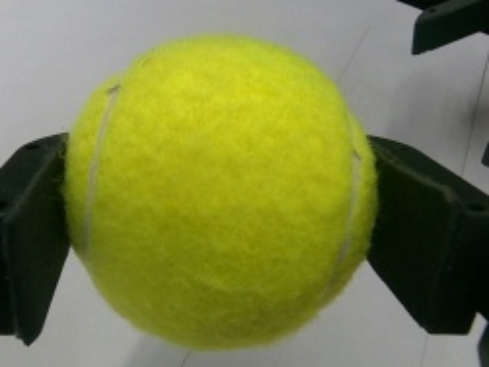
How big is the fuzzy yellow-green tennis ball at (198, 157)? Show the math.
Actual size ~ 5.2 cm
Edges: (139, 60), (300, 325)
Apparent size = sqrt((300 - 139)**2 + (325 - 60)**2) = 310 px
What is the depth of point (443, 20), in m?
0.23
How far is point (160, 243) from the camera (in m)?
0.06
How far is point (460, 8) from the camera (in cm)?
22.5
